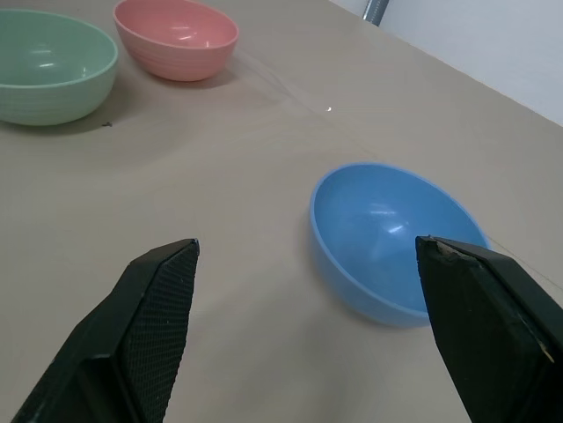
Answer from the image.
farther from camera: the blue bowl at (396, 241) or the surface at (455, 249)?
blue bowl at (396, 241)
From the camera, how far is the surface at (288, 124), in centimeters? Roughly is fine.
39
